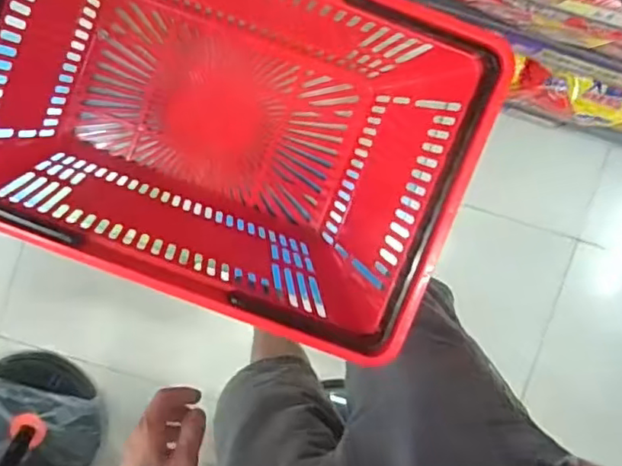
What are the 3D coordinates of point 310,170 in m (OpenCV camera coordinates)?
(-0.004, -0.088, 0.782)

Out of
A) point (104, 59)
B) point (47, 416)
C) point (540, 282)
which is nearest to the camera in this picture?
point (104, 59)

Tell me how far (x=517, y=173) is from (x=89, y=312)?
3.724 ft

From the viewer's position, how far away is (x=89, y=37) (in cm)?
68.9

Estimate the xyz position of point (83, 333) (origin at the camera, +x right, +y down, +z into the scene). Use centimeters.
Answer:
(-55.2, 23.8, 136.0)

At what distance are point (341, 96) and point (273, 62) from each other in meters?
0.10

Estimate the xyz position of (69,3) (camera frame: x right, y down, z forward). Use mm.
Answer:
(-277, -263, 592)

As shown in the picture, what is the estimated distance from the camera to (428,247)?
22.18 inches

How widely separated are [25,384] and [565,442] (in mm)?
1619

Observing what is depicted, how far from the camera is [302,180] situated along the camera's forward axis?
78.1cm

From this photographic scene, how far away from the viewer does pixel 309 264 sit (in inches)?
28.11

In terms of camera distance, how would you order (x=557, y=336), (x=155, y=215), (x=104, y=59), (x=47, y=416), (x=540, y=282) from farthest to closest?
1. (x=557, y=336)
2. (x=540, y=282)
3. (x=47, y=416)
4. (x=104, y=59)
5. (x=155, y=215)

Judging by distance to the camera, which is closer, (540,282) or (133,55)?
(133,55)

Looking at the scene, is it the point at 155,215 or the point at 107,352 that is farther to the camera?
the point at 107,352

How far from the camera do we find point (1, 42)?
1.611 feet

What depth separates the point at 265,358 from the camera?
1.07 m

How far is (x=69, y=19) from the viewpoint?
607mm

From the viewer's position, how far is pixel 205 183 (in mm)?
773

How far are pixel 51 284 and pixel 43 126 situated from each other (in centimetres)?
77.8

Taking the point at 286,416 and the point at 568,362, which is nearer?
the point at 286,416

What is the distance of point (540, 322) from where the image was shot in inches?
63.95

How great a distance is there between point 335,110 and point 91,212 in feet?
1.18

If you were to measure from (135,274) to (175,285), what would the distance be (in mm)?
39
